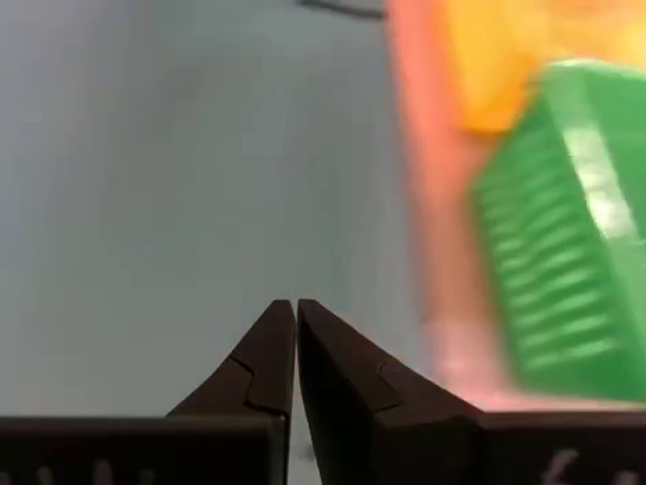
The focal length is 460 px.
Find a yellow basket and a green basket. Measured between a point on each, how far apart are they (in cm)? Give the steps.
Yellow basket: at (484, 35), depth ≈ 22.2 cm
Green basket: at (592, 185), depth ≈ 13.3 cm
Gap across the image ≈ 8.7 cm
Depth gap = 22.2 - 13.3 = 8.9 cm
Distance = √(gap across the image² + depth gap²) = √(8.7² + 8.9²) = 12.4 cm
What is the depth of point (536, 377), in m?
0.15
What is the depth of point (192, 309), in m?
0.30
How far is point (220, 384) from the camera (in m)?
0.07
